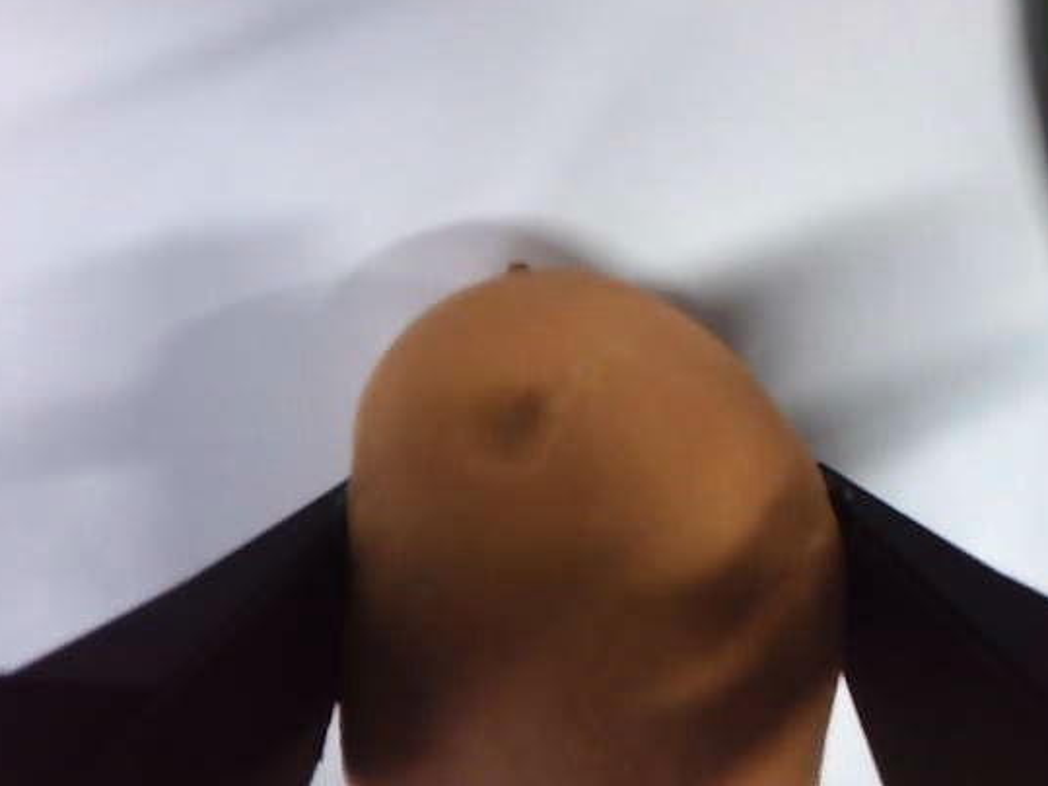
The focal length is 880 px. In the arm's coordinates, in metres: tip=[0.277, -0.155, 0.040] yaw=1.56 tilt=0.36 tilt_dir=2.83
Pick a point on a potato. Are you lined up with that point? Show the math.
Potato: pixel (588, 534)
Where the gripper would land: (591, 498)
Error right in the picture ≈ -0.005 m
Error up in the picture ≈ 0.006 m, ignoring height (the point only appears below the landing spot because of the viewpoint)
Picture right, in the arm's axes = (cos(yaw), sin(yaw)) = (cos(1.56), sin(1.56)) = (0.011, 1.000)
Picture up, in the arm's axes = (-sin(yaw), cos(yaw)) = (-1.000, 0.011)
Move = error right × picture right + error up × picture up = -0.005 × (0.011, 1.000) + 0.006 × (-1.000, 0.011) = (-0.006, -0.005) m
New position = tip + move = (0.277, -0.155) + (-0.006, -0.005) = (0.271, -0.160) m
Length of the move = √((-0.006)² + (-0.005)²) = 0.008 m
Lined up (within 0.02 m)? 0.008 < 0.02, so yes
